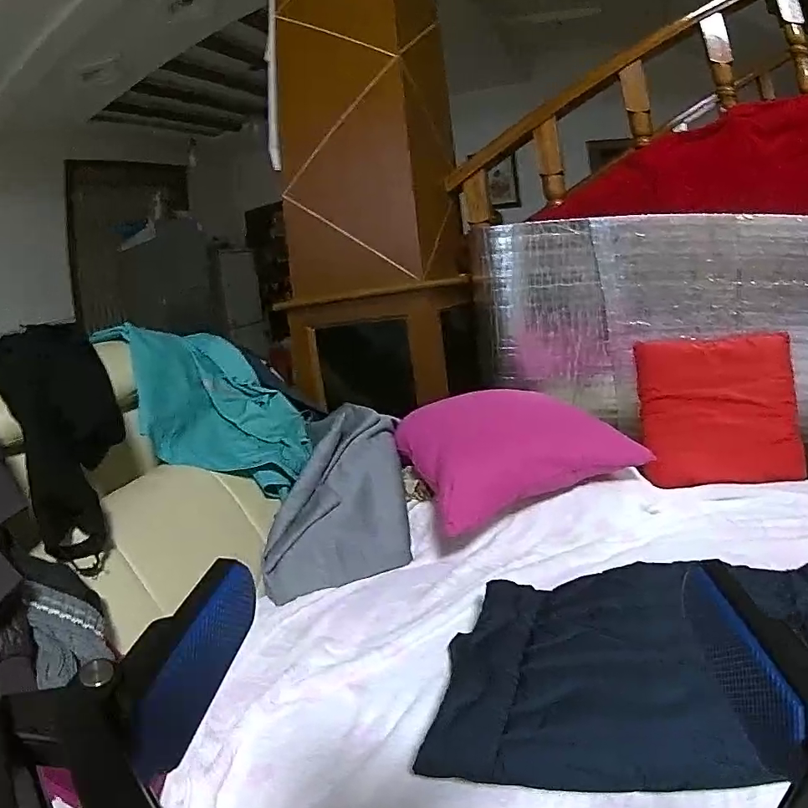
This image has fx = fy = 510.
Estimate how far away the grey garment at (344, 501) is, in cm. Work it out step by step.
True span ≈ 22.2 cm
Edges: (278, 508), (406, 495)
Span in pixels = √((406 − 278)² + (508 − 495)²) = 129 px
Distance = focal length × true span ÷ span in pixels = 510 × 22.2 ÷ 129 = 87.8 cm
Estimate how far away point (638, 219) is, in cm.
108.9
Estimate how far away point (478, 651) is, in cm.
49.6
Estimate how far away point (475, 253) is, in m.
1.27
